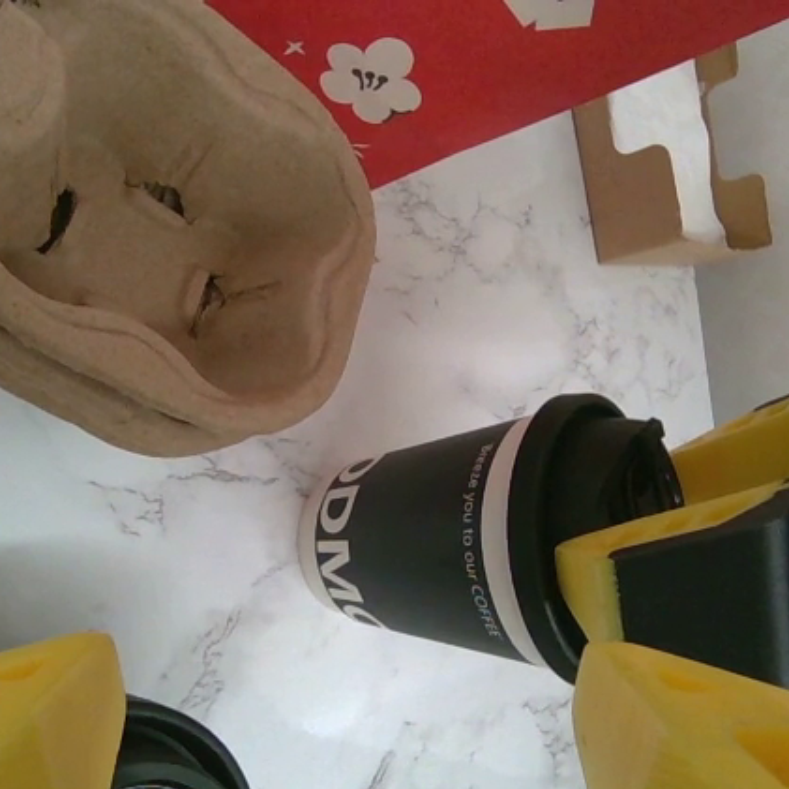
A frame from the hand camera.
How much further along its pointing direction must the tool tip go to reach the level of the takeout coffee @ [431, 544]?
~114 mm
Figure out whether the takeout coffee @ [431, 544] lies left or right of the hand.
Right
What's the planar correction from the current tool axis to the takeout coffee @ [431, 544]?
Right by 24 mm; down by 65 mm
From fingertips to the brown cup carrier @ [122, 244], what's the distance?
~153 mm
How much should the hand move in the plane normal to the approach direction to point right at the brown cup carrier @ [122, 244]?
Left by 66 mm; up by 21 mm
